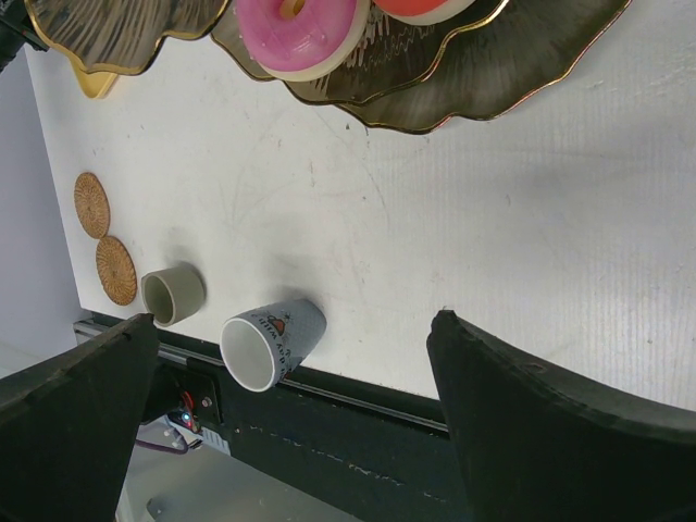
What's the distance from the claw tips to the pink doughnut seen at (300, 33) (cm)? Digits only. 14.3
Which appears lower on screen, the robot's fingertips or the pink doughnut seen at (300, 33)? the robot's fingertips
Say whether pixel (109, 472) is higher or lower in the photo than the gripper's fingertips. lower
